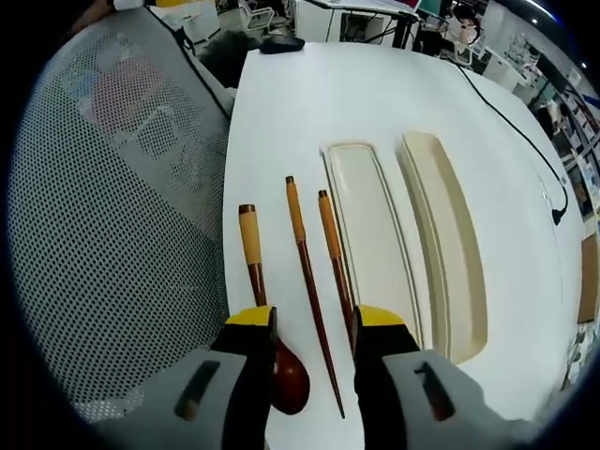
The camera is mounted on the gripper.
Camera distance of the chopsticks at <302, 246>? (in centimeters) 16.3 centimeters
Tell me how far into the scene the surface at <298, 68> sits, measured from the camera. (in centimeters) 27.6 centimeters
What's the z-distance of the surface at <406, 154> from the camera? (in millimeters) 186 millimeters
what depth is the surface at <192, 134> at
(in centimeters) 18.0 centimeters
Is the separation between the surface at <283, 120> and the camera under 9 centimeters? No
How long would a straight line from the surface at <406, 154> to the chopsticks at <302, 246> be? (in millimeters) 144 millimeters
